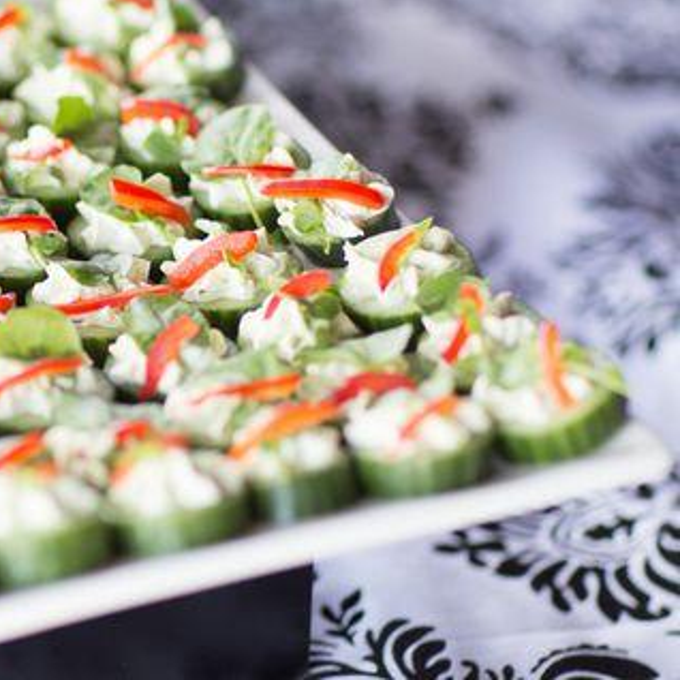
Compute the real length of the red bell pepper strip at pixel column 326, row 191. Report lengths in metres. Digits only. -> 0.037
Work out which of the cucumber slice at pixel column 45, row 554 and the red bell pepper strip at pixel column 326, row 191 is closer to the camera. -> cucumber slice
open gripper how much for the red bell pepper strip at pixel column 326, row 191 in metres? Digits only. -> 0.006
